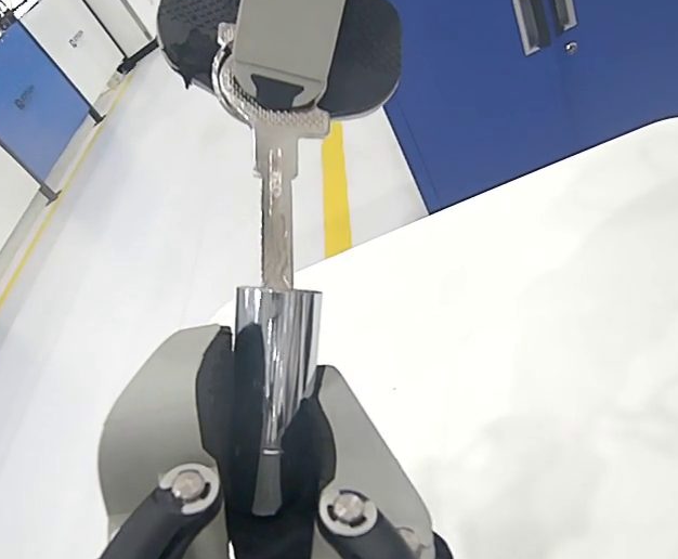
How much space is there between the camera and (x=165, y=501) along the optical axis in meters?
0.074

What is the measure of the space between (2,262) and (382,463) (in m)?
4.040

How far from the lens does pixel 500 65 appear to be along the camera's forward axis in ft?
3.541

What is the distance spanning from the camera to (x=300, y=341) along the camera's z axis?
0.354 feet

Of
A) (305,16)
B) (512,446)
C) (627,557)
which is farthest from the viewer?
(512,446)

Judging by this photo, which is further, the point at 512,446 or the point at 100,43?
the point at 100,43

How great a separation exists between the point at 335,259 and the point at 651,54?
0.806 m

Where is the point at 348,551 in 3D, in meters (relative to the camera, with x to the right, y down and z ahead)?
(0.002, 0.043, 0.077)

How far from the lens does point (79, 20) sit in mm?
5299

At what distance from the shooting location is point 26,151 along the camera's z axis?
3987 millimetres

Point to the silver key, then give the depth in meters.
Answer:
(277, 211), 0.123 meters

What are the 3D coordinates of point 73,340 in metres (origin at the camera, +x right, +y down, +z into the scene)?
(-1.214, 0.263, 2.243)

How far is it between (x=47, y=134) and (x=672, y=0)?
4.490 meters

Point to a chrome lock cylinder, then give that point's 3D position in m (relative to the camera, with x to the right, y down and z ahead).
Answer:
(277,349), at (-0.012, 0.014, 0.106)

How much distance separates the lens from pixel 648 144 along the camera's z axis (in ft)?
1.854

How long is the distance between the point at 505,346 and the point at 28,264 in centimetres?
363.8

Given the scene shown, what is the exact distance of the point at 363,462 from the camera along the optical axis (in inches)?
3.70

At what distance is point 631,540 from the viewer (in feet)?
1.039
